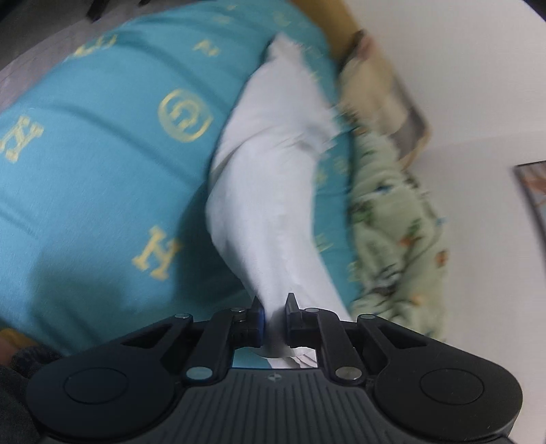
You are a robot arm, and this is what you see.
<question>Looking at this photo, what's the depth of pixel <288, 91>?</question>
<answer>Maybe 460 mm.</answer>
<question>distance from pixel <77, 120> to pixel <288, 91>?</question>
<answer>The distance is about 403 mm.</answer>
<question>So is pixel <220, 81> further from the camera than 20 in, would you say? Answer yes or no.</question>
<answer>No.</answer>
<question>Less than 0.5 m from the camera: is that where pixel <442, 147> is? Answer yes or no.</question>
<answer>No.</answer>
